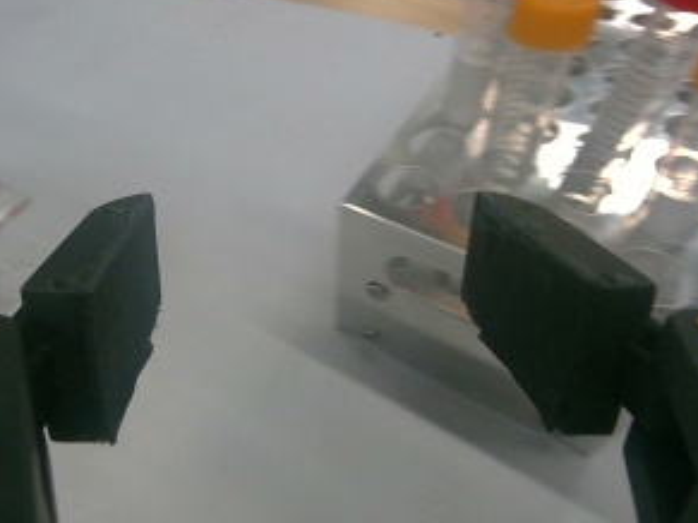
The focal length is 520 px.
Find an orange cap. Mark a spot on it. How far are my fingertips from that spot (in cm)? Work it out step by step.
Where the fingertips would meet: pixel (316, 265), depth ~ 11.2 cm
Orange cap: pixel (557, 10), depth ~ 12.7 cm
Ahead = object depth - fingertip depth = 12.7 - 11.2 = 1.5 cm
Right of the fingertips ~ 6.1 cm
Down from the fingertips ~ -6.2 cm
Distance = sqrt(ahead**2 + right**2 + down**2) = sqrt(1.5**2 + 6.1**2 + (-6.2)**2) = 8.8 cm
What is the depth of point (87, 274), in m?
0.07
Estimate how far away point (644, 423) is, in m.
0.07
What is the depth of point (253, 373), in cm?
20.7
